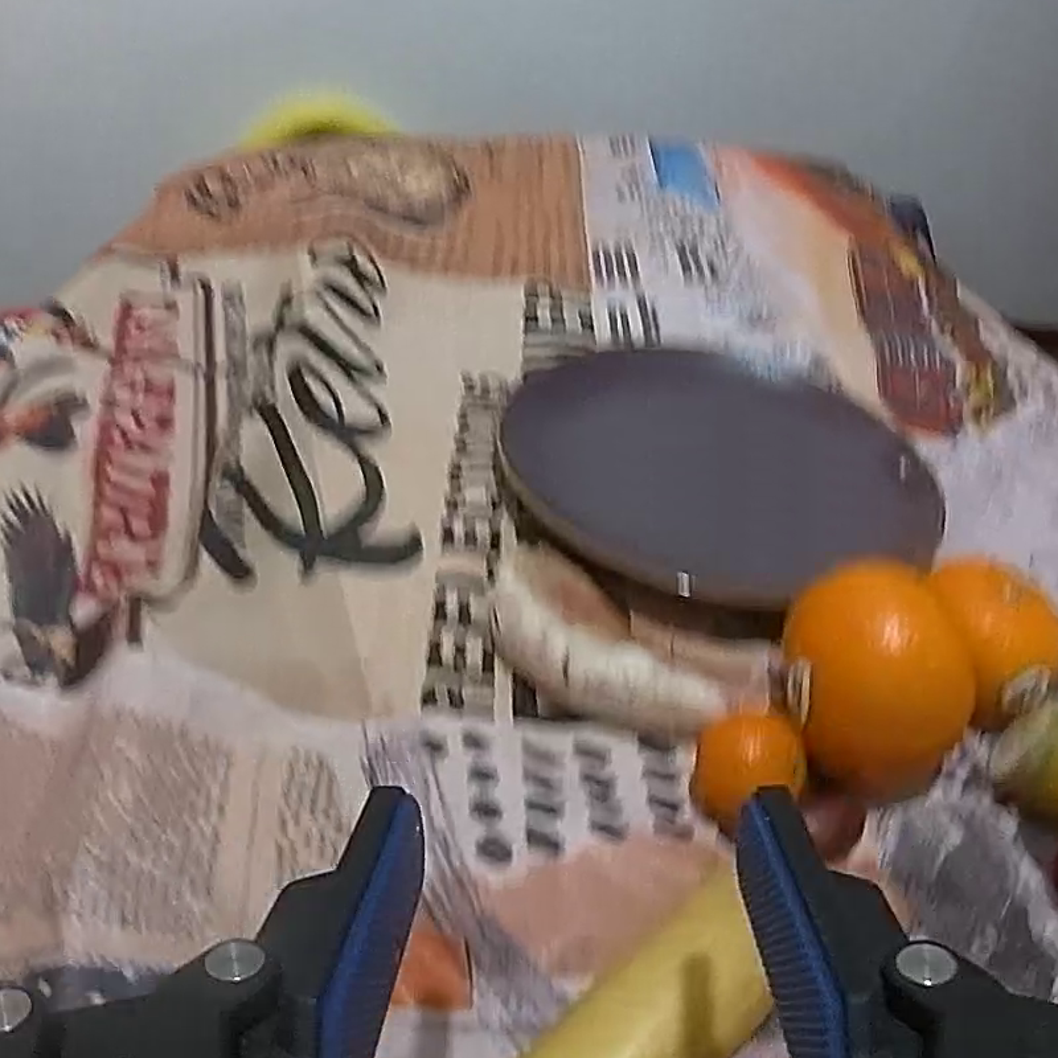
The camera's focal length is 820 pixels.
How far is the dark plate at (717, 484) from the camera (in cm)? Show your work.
Physical span ≈ 18.6 cm
Edges: (505, 413), (934, 552)
Span in the image = √((934 − 505)² + (552 − 413)²) = 451 px
Depth = focal length × physical span / span in the image = 820 × 18.6 / 451 = 33.8 cm
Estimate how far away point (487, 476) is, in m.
0.33
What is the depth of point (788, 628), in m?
0.23
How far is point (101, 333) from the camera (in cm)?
36.8
